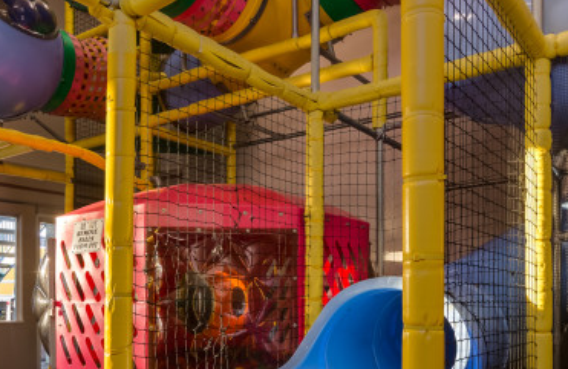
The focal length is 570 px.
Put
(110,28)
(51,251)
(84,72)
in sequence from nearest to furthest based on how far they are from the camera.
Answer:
(110,28) → (84,72) → (51,251)

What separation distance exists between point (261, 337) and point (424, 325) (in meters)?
2.37

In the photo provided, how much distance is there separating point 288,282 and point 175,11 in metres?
1.82

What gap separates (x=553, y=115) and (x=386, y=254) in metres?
2.74

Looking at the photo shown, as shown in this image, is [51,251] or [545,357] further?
[51,251]

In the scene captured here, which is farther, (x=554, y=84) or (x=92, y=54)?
(x=92, y=54)

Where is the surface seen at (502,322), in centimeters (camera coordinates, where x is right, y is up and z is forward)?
(89, -56, 224)

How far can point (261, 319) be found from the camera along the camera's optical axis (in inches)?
135

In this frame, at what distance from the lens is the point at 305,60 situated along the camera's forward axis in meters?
4.63

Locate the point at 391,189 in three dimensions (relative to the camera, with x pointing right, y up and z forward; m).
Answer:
(0.93, -0.06, 4.96)

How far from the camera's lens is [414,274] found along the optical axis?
121cm

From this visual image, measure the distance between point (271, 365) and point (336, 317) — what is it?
1166 millimetres

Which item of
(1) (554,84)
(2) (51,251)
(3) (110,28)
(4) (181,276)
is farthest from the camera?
(2) (51,251)

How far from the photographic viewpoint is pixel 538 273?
2337 mm

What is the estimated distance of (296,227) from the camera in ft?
11.0

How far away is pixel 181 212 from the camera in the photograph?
330 cm

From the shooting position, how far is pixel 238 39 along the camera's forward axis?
14.1ft

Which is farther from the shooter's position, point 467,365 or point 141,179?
point 141,179

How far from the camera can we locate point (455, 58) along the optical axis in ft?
8.15

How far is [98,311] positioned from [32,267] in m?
3.80

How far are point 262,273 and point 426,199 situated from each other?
2.40 metres

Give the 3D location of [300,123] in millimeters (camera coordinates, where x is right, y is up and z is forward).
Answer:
(170, 580, 5818)

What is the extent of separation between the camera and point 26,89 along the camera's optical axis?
154 inches
